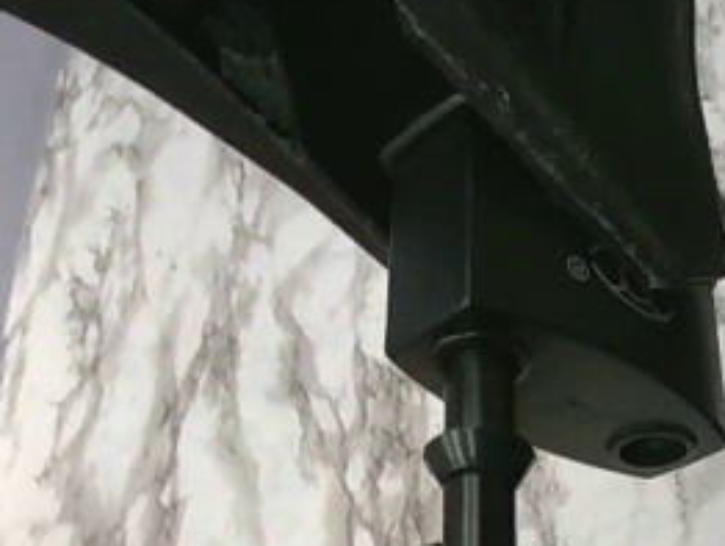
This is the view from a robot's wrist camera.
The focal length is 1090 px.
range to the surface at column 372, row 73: 7in
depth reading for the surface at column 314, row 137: 6in
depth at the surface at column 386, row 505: 22in
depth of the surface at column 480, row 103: 5in
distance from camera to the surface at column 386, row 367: 23in
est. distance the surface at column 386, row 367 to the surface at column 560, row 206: 18in
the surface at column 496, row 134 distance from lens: 6in
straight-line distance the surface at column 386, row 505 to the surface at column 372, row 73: 16in
